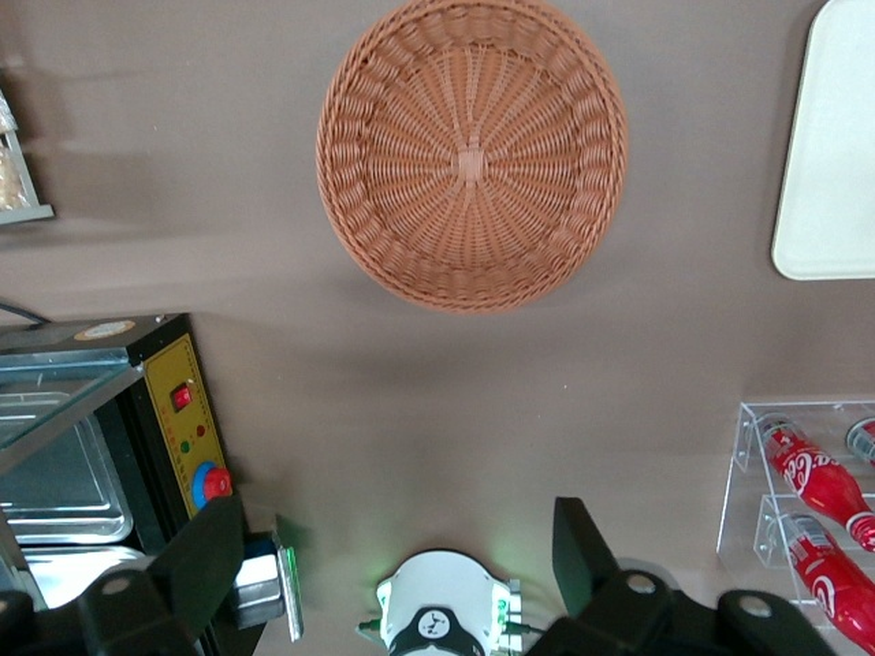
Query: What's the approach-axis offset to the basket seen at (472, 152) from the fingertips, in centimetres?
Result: 40.9
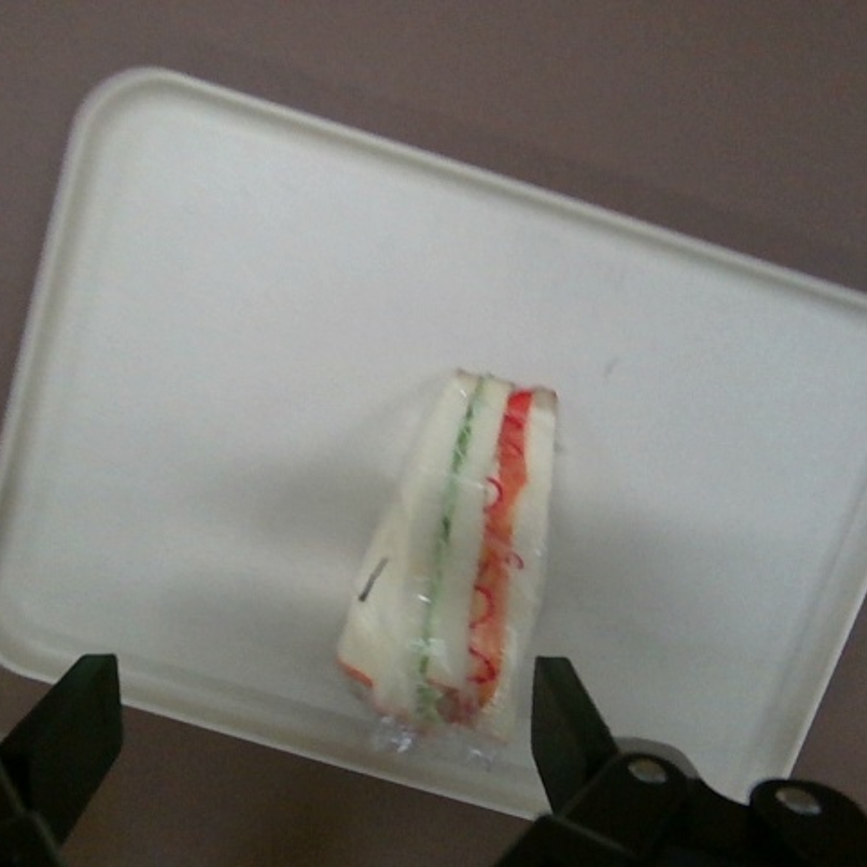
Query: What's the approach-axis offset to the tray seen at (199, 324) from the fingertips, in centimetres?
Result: 14.9
